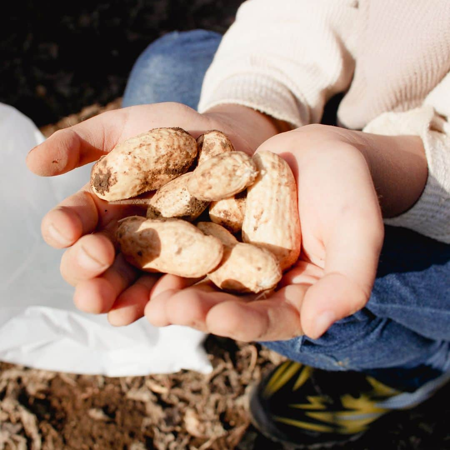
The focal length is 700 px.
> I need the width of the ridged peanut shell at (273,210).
Somewhere near 19 mm.
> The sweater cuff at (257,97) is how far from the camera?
Depth: 323 mm.
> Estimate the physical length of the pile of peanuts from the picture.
Roughly 80 mm at its longest.
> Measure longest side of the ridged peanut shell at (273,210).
around 43 mm
